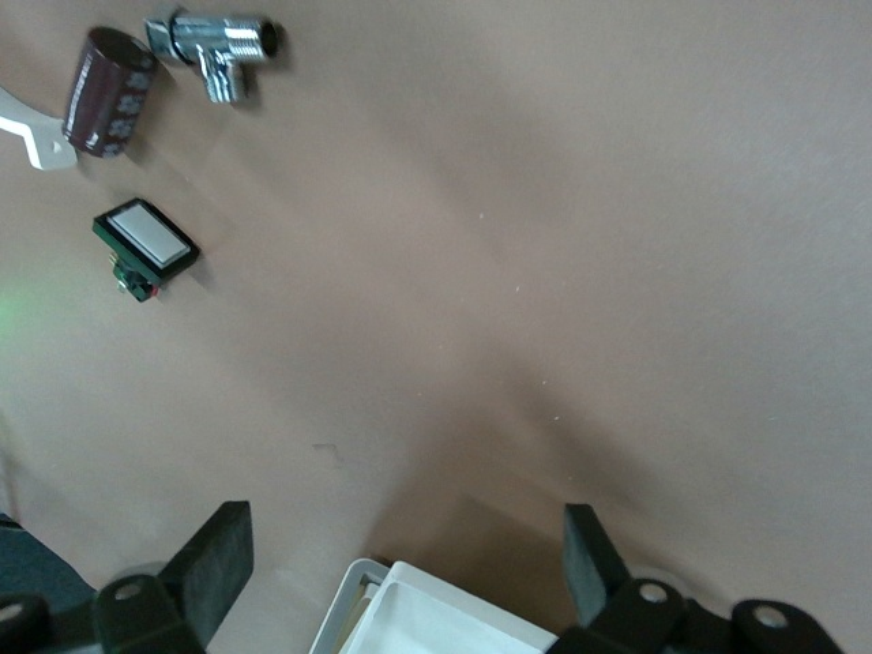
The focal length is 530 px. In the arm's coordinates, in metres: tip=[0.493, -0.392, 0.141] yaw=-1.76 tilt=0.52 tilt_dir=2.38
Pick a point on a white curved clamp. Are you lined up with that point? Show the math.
White curved clamp: at (49, 153)
Spot straight below the gripper: (499, 316)
Gap right in the image ≈ -0.264 m
Gap up in the image ≈ 0.080 m
Image right, in the arm's axes = (cos(yaw), sin(yaw)) = (cos(-1.76), sin(-1.76)) = (-0.188, -0.982)
Image up, in the arm's axes = (-sin(yaw), cos(yaw)) = (0.982, -0.188)
Move = gap right × image right + gap up × image up = -0.264 × (-0.188, -0.982) + 0.080 × (0.982, -0.188) = (0.128, 0.244) m
New position = tip + move = (0.493, -0.392) + (0.128, 0.244) = (0.621, -0.148) m
Length of the move = √(0.128² + 0.244²) = 0.276 m
Lined up (within 0.02 m)? 0.276 ≥ 0.02, so no
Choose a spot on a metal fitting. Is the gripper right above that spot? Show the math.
Metal fitting: at (220, 44)
Spot straight below the gripper: (499, 316)
Gap right in the image ≈ -0.129 m
Gap up in the image ≈ 0.133 m
Image right, in the arm's axes = (cos(yaw), sin(yaw)) = (cos(-1.76), sin(-1.76)) = (-0.188, -0.982)
Image up, in the arm's axes = (-sin(yaw), cos(yaw)) = (0.982, -0.188)
Move = gap right × image right + gap up × image up = -0.129 × (-0.188, -0.982) + 0.133 × (0.982, -0.188) = (0.155, 0.102) m
New position = tip + move = (0.493, -0.392) + (0.155, 0.102) = (0.648, -0.290) m
Length of the move = √(0.155² + 0.102²) = 0.186 m
Lined up (within 0.02 m)? 0.186 ≥ 0.02, so no
